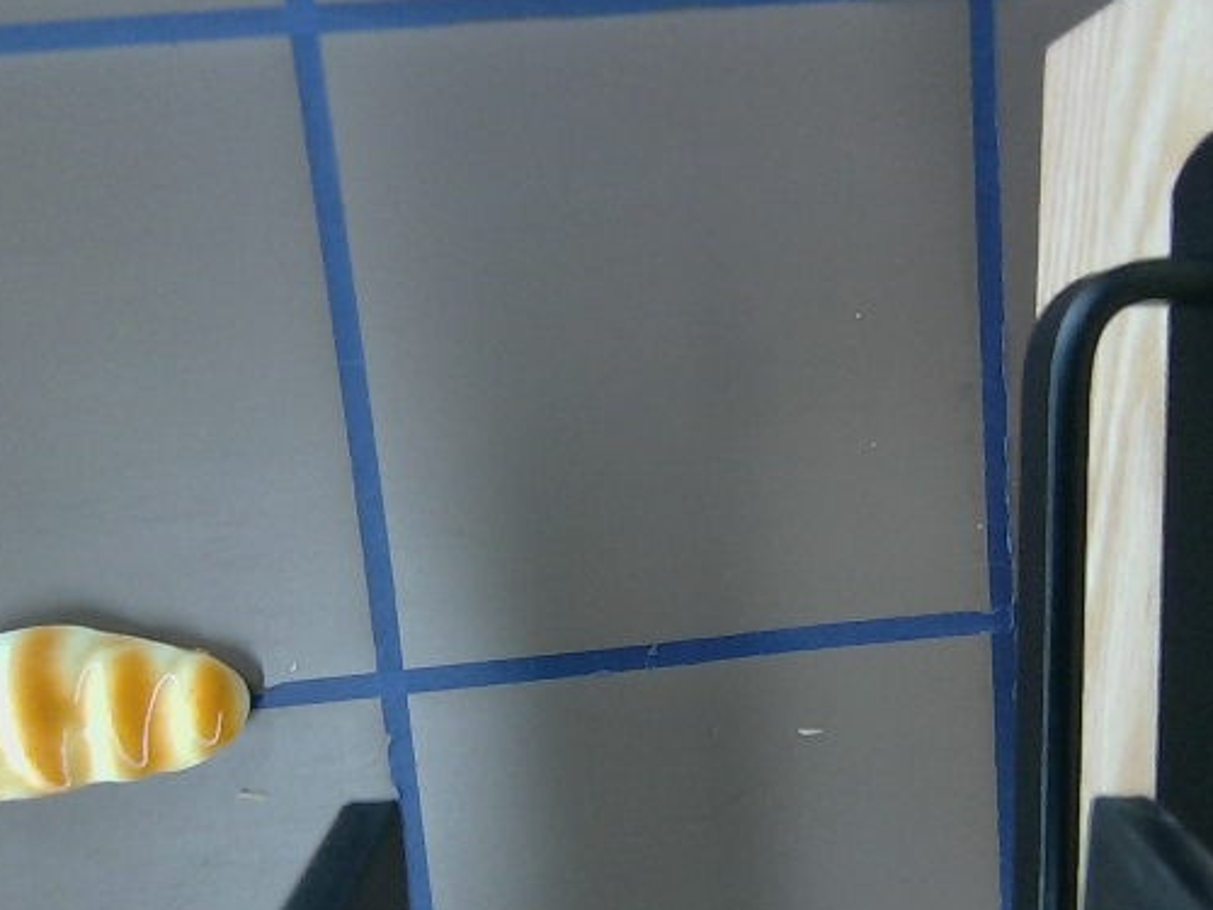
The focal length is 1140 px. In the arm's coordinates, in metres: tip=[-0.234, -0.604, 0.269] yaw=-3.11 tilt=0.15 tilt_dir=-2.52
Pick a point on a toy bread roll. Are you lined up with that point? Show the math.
Toy bread roll: at (42, 709)
Where the gripper would land: (623, 563)
Error right in the image ≈ -0.200 m
Error up in the image ≈ -0.041 m
Image right, in the arm's axes = (cos(yaw), sin(yaw)) = (cos(-3.11), sin(-3.11)) = (-1.000, -0.032)
Image up, in the arm's axes = (-sin(yaw), cos(yaw)) = (0.032, -1.000)
Move = error right × image right + error up × image up = -0.200 × (-1.000, -0.032) + (-0.041) × (0.032, -1.000) = (0.199, 0.047) m
New position = tip + move = (-0.234, -0.604) + (0.199, 0.047) = (-0.035, -0.557) m
Distance to move = √(0.199² + 0.047²) = 0.204 m
Lined up (within 0.02 m)? 0.204 ≥ 0.02, so no
